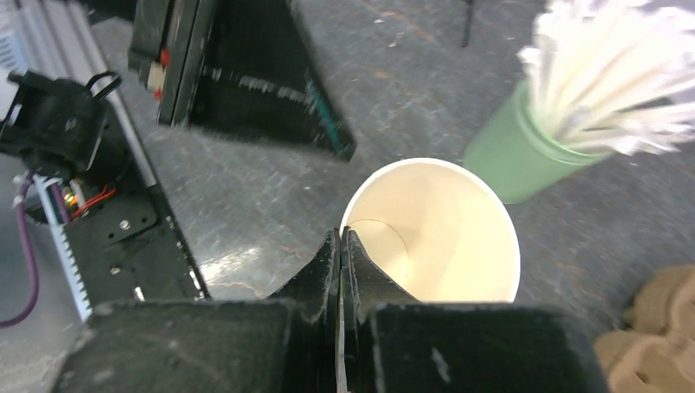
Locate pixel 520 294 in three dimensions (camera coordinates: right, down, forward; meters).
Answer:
(0.215, 0.119, 0.432)

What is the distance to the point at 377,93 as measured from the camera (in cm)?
50.3

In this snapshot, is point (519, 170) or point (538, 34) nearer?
point (538, 34)

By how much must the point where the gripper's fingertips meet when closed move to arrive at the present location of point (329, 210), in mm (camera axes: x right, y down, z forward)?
(-19, -1, 301)

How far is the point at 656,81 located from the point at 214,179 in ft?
1.510

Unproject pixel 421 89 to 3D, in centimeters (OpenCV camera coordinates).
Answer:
(10.9, -15.6, 50.9)

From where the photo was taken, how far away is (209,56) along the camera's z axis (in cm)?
13.0

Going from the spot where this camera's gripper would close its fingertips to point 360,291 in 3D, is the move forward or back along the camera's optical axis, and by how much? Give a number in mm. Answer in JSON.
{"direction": "back", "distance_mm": 66}

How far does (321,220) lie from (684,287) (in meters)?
0.391

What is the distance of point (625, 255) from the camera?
0.454 m

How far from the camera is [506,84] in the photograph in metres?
0.520

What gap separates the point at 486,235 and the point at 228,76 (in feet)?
0.454

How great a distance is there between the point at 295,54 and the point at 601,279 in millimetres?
484

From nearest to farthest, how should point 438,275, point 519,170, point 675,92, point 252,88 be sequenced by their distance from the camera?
point 252,88 → point 438,275 → point 675,92 → point 519,170

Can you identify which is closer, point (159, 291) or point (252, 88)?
point (252, 88)

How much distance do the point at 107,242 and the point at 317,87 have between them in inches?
15.33

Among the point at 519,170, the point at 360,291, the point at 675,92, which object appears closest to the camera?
the point at 360,291

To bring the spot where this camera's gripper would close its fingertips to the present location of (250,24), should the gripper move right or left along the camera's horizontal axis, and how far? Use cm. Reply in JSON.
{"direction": "left", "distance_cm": 3.4}

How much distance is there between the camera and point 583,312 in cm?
43.0

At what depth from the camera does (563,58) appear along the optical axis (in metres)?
0.297

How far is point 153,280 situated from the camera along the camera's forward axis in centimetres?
41.1

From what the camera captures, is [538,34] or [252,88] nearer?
[252,88]

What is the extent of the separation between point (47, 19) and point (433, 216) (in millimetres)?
629

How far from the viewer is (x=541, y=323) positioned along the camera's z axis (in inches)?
1.28

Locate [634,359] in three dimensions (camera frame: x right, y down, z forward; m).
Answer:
(0.275, 0.154, 0.334)

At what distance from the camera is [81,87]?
1.130 feet

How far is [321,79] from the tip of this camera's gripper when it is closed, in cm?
6.7
